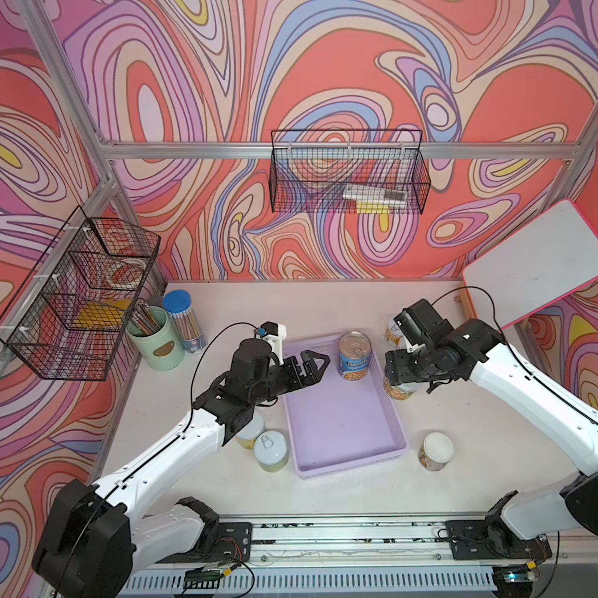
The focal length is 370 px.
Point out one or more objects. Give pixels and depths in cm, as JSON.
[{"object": "blue lid pencil tube", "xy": [178, 304], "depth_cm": 90.6}, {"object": "green pencil cup", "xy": [151, 331], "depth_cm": 93.8}]
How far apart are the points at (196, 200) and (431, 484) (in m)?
0.952
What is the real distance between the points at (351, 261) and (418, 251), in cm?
21.7
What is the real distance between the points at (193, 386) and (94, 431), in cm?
46.3
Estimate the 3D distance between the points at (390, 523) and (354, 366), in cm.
35.4
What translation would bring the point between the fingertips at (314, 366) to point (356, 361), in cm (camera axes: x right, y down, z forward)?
10.4, 0.3, 11.0
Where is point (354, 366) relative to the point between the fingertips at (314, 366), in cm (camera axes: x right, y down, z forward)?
10.0, 1.6, 12.0
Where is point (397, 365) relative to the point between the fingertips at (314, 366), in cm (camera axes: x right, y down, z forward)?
15.9, -1.8, -10.8
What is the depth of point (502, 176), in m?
0.987
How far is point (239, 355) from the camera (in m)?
0.607
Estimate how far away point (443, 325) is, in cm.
59.7
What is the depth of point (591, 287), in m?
0.895
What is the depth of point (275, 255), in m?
1.188
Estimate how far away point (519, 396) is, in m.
0.482
